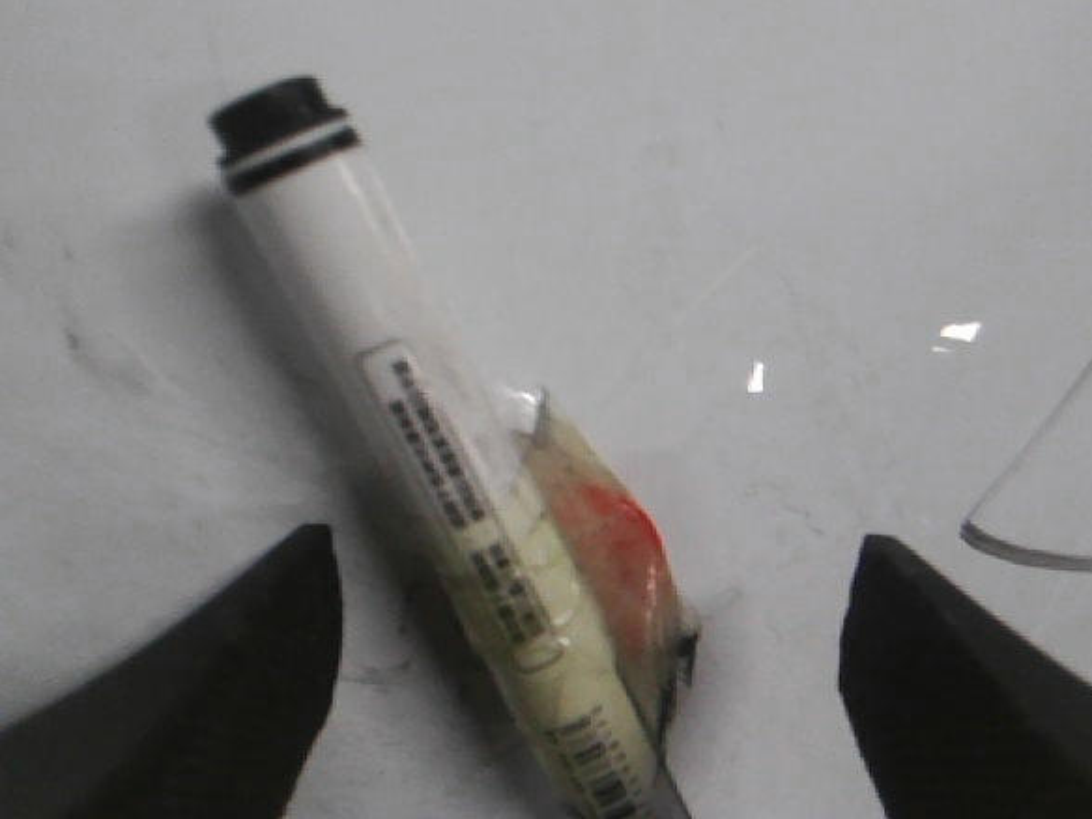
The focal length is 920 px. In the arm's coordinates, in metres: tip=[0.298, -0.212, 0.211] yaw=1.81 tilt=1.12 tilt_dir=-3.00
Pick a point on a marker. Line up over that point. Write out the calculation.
Marker: at (373, 352)
Spot straight below the gripper: (592, 598)
Gap right in the image ~ -0.033 m
Gap up in the image ~ 0.014 m
Image right, in the arm's axes = (cos(yaw), sin(yaw)) = (cos(1.81), sin(1.81)) = (-0.237, 0.972)
Image up, in the arm's axes = (-sin(yaw), cos(yaw)) = (-0.972, -0.237)
Move = gap right * image right + gap up * image up = -0.033 * (-0.237, 0.972) + 0.014 * (-0.972, -0.237) = (-0.006, -0.035) m
New position = tip + move = (0.298, -0.212) + (-0.006, -0.035) = (0.292, -0.247) m
Distance to move = sqrt((-0.006)**2 + (-0.035)**2) = 0.036 m
Lined up before the move (within 0.02 m)? 0.036 >= 0.02, so no
